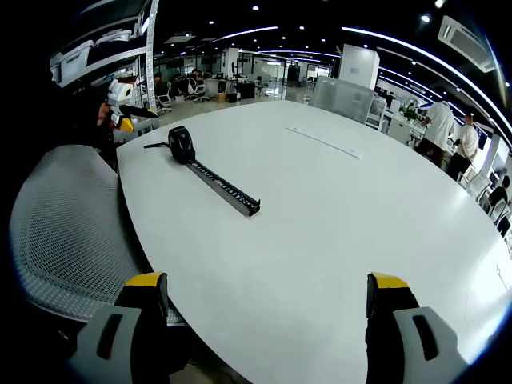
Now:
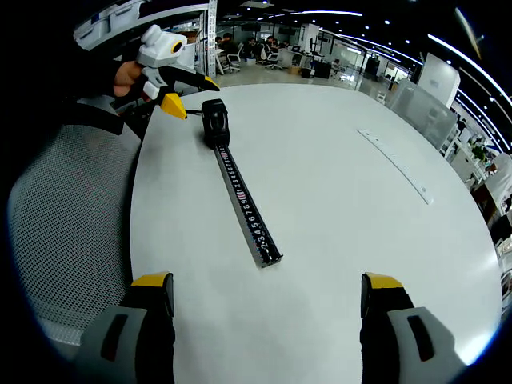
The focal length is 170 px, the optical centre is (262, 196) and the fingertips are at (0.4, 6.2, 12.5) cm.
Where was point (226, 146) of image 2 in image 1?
[193, 159]
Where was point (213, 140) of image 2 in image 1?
[182, 157]
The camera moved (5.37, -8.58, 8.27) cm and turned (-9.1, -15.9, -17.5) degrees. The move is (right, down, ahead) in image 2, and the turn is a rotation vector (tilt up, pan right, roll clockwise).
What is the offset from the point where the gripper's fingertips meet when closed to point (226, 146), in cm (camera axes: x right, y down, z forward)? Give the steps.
In image 1: (193, 159)
Lens distortion: too large to triangulate
Depth ~ 30.9 cm
Right of the camera ~ -6.9 cm
Down from the camera ~ -9.6 cm
Offset = (right, down, depth) - fingertips = (-6.9, -9.6, 30.9) - (0.4, 6.2, 12.5) = (-7.3, -15.8, 18.4) cm
Would closing now pinch that exact spot? no
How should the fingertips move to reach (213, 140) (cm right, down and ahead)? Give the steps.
In image 1: (182, 157)
Lens distortion: too large to triangulate
Depth ~ 30.1 cm
Right of the camera ~ -9.3 cm
Down from the camera ~ -10.6 cm
Offset = (right, down, depth) - fingertips = (-9.3, -10.6, 30.1) - (0.4, 6.2, 12.5) = (-9.7, -16.8, 17.6) cm
Would closing now pinch that exact spot? no
